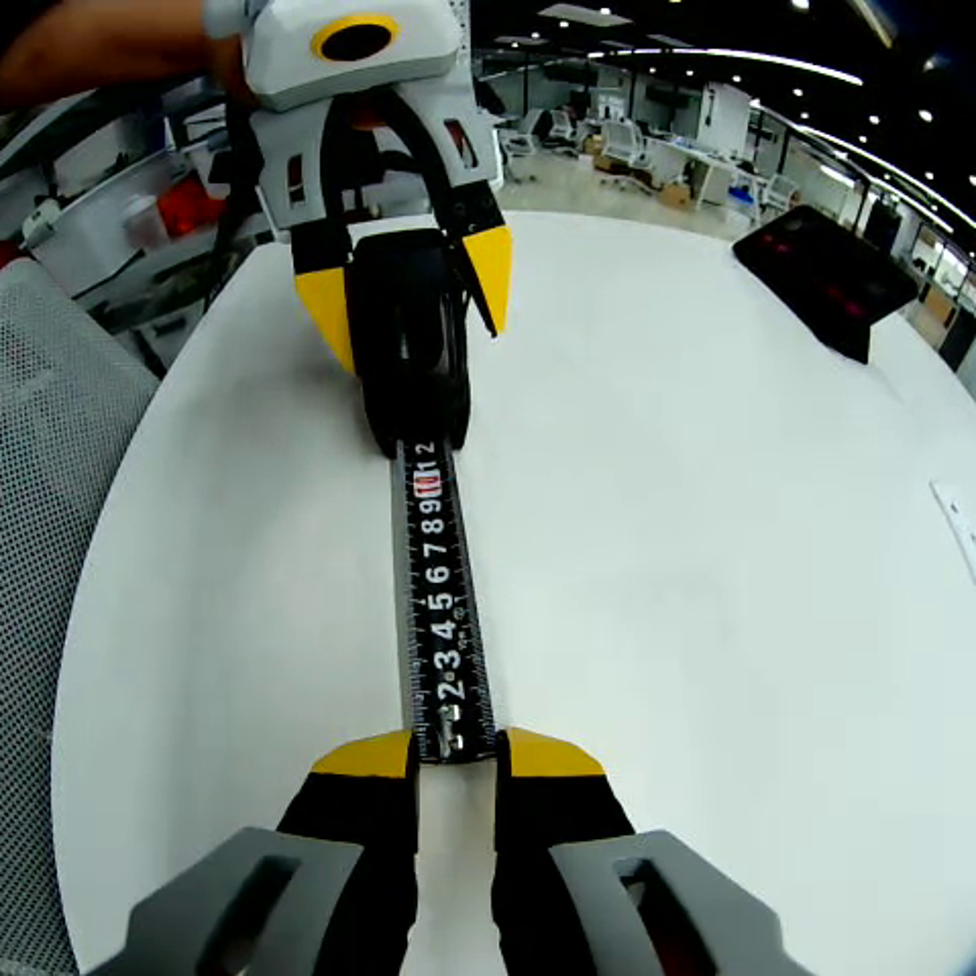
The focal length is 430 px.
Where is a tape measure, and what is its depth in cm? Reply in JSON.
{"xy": [451, 718], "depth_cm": 11.7}
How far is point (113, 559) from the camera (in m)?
0.164
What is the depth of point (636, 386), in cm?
21.3
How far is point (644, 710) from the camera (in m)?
0.126
